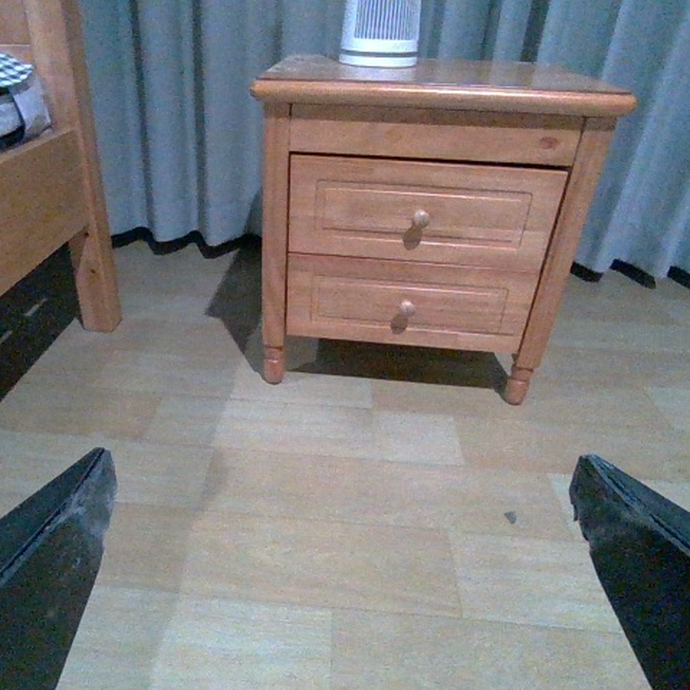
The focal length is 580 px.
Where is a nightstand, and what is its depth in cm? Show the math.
Location: (429, 187)
Opposite edges: (264, 211), (578, 238)
Apparent size = sqrt((578 - 264)^2 + (238 - 211)^2) = 315 px
Physical size: about 42.8 cm
Distance = focal length * physical size / apparent size = 580 * 42.8 / 315 = 78.8 cm
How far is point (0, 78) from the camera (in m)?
0.737
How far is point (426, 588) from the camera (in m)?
0.641
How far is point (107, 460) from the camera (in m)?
0.097
